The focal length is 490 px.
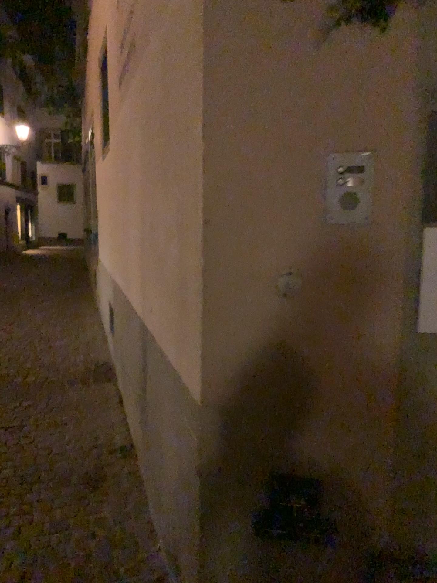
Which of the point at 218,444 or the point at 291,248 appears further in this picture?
the point at 218,444

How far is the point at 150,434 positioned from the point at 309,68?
1.75 m

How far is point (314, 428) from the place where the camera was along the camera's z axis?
1.37 meters

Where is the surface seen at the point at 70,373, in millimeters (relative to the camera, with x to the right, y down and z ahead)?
(-1352, 812, 4484)

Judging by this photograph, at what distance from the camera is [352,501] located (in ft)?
4.51

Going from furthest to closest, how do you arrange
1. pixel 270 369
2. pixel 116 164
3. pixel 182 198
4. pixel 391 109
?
pixel 116 164 > pixel 182 198 > pixel 270 369 > pixel 391 109

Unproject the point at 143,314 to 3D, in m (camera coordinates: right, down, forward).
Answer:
(-0.39, 0.15, 2.58)

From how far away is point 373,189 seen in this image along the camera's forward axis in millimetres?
1262

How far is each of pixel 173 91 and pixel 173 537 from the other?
1673mm

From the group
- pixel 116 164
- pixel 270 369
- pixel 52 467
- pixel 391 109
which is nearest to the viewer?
pixel 391 109

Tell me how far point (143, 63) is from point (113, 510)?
2.18 m

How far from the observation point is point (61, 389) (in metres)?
4.10

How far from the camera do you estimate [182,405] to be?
1624 millimetres

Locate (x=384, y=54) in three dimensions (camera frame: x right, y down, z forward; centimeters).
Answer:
(42, -57, 122)

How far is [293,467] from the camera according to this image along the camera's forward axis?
54.8 inches

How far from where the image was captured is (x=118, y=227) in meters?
3.62

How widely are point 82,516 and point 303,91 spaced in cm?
216

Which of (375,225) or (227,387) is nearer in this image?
(375,225)

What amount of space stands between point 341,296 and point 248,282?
0.83 feet

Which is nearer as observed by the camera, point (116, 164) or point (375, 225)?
point (375, 225)

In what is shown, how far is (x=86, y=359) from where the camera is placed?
4867 mm

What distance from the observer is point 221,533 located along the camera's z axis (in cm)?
146

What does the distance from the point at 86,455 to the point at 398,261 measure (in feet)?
7.85
